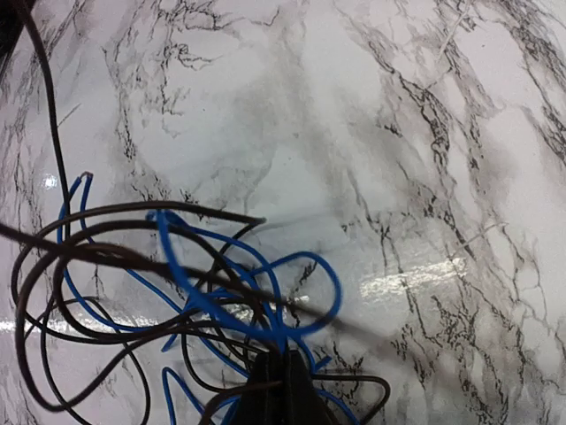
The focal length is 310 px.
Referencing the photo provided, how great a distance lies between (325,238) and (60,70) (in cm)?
21.5

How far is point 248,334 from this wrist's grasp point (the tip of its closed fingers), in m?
0.015

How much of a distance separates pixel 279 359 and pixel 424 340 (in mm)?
52

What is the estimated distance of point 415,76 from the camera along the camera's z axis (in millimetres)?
116

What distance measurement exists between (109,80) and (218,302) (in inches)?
5.56

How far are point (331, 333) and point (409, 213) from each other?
51 millimetres

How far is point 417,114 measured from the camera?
112mm

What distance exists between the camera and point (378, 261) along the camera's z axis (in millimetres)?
102

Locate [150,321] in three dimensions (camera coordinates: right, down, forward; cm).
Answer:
(-5.1, 4.6, 11.3)

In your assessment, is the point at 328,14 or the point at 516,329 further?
the point at 328,14

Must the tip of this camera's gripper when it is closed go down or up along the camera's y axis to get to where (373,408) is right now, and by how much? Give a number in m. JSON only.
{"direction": "down", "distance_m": 0.020}

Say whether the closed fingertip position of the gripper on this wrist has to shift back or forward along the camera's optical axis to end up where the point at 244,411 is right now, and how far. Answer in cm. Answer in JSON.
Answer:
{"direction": "back", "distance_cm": 3.3}

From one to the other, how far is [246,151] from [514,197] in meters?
0.112

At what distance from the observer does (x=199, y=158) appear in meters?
0.125

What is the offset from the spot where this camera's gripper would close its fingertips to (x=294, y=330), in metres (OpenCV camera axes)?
(0.005, -0.009, 0.009)

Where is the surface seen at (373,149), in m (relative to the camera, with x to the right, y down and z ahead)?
(0.038, -0.023, 0.112)

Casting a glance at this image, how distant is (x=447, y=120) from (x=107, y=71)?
0.607 ft

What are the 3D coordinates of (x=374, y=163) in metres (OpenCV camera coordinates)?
(0.037, -0.018, 0.111)

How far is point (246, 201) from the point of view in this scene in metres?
0.116

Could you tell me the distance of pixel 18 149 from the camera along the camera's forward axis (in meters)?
0.158

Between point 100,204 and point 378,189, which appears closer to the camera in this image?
point 378,189

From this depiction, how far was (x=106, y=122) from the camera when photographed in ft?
0.465

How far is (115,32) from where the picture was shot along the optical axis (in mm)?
162

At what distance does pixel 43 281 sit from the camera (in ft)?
0.421
